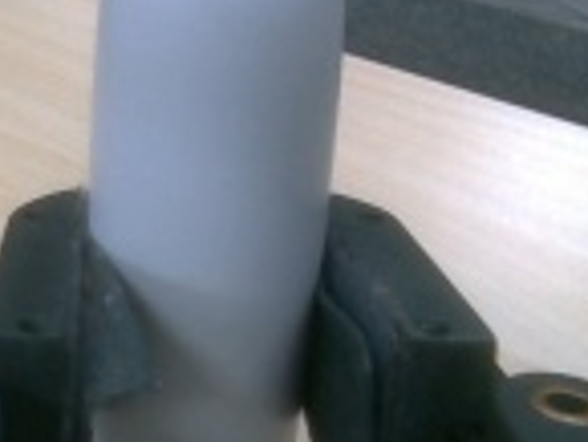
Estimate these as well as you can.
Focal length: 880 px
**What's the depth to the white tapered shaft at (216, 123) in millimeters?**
I'd estimate 81 mm.

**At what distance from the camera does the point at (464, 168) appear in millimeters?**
Around 356 mm.

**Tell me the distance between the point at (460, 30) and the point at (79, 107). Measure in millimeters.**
Roughly 1262 mm.

